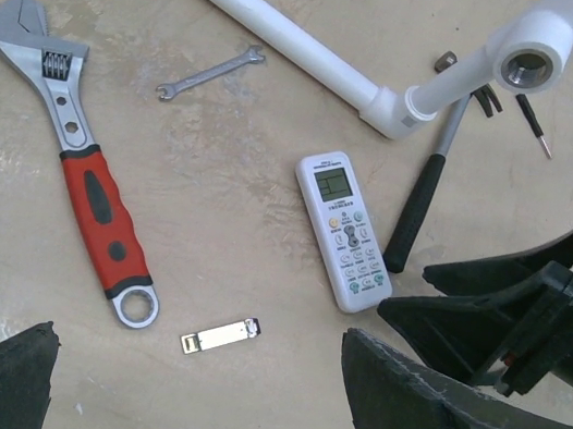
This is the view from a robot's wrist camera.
* **axial distance tip to the red-handled wrench:** 9.8 in
* **TCP approach offset of the black ribbed handle at pixel x=415, y=209:** 9.0 in
* **sideways alignment to the red-handled wrench:** left 4.7 in
* **the black ribbed handle at pixel x=415, y=209 horizontal side vs hand:** right
